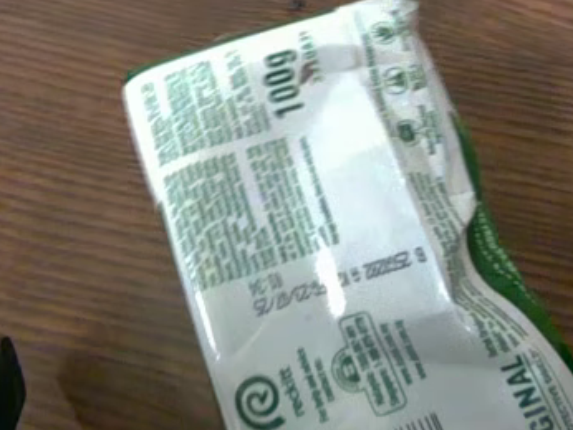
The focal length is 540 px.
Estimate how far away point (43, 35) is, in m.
0.128
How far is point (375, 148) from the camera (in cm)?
8.5
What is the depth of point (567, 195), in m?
0.117
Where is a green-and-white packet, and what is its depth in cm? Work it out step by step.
Pixel: (388, 356)
Edge pixels: (195, 326), (493, 231)
Apparent size = √((493 − 195)² + (326 − 231)²) = 313 px
Actual size ≈ 4.9 cm
Distance from the camera = focal length × actual size ÷ apparent size = 540 × 4.9 ÷ 313 = 8.5 cm
